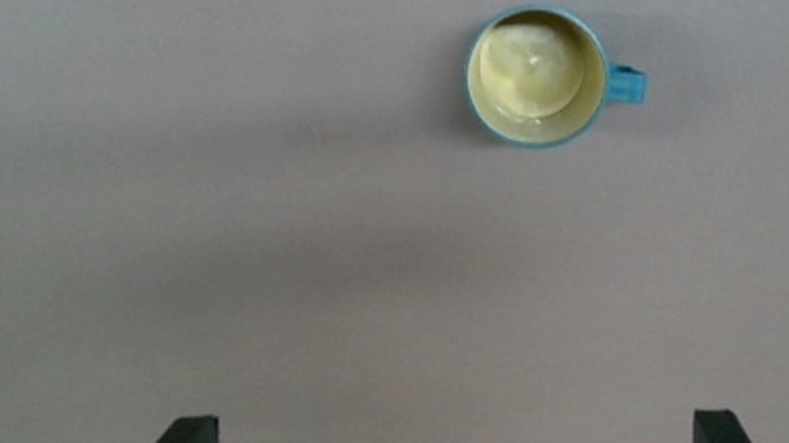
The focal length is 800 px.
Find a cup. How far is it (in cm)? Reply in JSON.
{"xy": [539, 71], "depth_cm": 54.3}
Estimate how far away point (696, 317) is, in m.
0.570
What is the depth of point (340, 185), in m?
0.556
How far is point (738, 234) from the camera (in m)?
0.561
